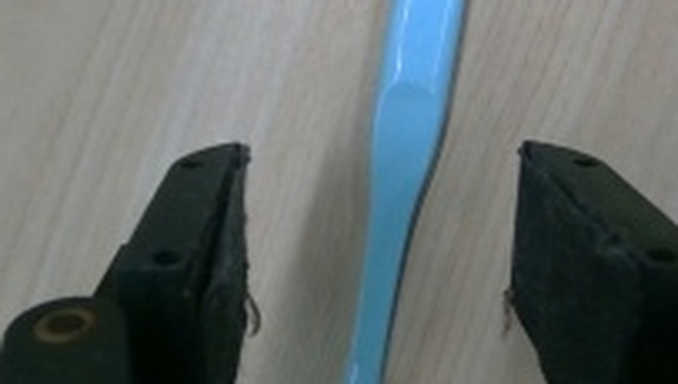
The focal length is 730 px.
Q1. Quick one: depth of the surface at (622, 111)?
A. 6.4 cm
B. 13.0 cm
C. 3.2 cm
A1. B

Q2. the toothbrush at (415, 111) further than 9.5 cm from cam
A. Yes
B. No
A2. A

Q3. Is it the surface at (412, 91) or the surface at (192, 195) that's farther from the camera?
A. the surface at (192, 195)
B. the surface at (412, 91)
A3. B

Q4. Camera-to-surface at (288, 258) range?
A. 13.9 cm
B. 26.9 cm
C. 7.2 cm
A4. A

